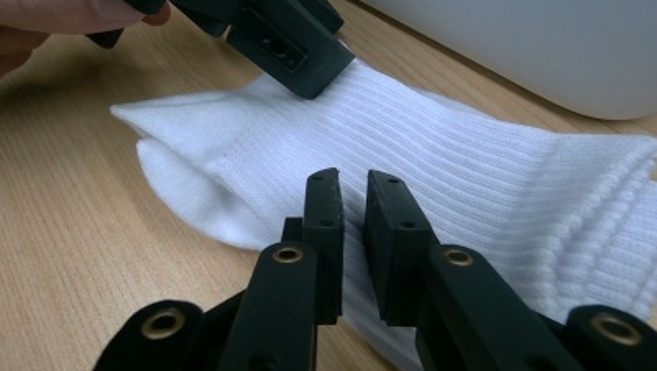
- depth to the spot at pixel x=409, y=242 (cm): 7.4
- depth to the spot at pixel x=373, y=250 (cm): 8.9
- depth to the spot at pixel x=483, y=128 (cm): 13.0
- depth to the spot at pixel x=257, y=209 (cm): 10.9
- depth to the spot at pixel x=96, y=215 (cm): 12.9
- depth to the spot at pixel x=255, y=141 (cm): 13.1
